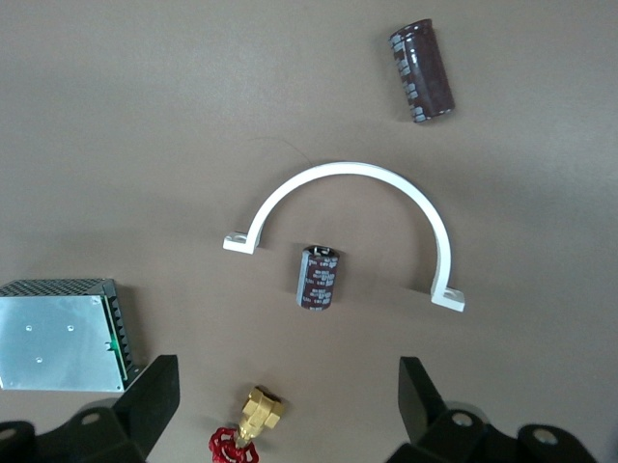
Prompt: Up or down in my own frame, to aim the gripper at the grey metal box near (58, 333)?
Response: Down

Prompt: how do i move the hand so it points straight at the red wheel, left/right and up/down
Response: 69mm to the left / 160mm down

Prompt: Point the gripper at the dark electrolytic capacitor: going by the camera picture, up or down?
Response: Up

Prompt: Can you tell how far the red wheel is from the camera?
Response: 358mm

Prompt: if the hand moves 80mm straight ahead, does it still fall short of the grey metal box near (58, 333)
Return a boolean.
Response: True

